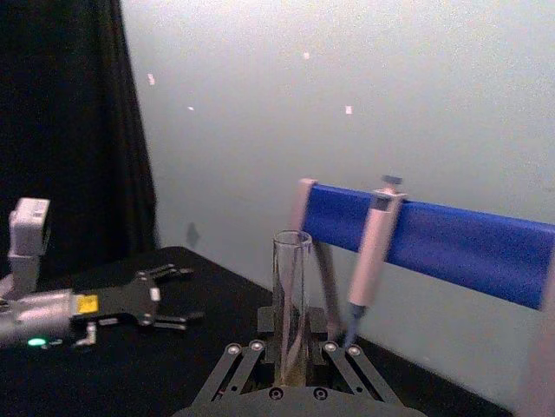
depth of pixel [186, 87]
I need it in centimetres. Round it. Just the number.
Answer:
78
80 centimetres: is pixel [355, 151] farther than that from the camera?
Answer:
No
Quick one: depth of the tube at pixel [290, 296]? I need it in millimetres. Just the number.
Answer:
139
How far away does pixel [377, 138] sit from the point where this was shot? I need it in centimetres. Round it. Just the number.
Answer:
47
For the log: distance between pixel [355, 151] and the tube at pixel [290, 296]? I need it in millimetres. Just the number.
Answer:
401
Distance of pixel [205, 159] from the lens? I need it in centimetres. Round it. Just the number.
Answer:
79
